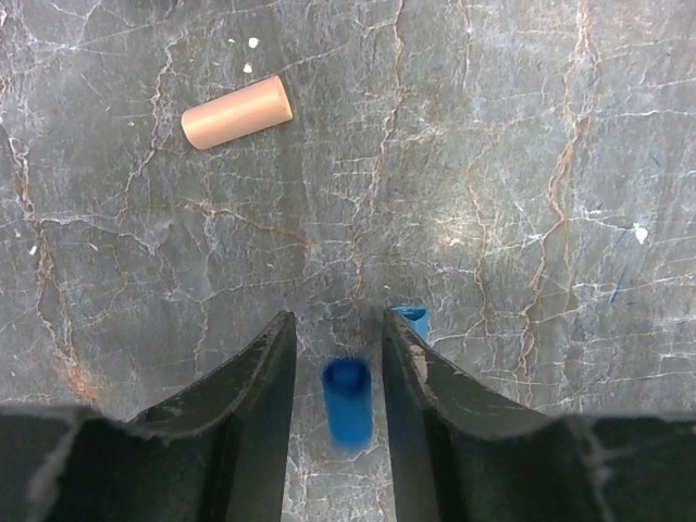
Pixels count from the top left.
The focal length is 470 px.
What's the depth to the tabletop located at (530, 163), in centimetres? approx. 14 centimetres
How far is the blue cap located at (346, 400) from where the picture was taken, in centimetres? approx. 16 centimetres
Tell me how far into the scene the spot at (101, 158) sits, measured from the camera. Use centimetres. approx. 15 centimetres
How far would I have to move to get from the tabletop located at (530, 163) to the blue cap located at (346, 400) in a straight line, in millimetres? approx. 98 millimetres
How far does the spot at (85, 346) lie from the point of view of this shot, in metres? approx. 0.17 metres
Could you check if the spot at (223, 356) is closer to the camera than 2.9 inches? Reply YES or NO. NO
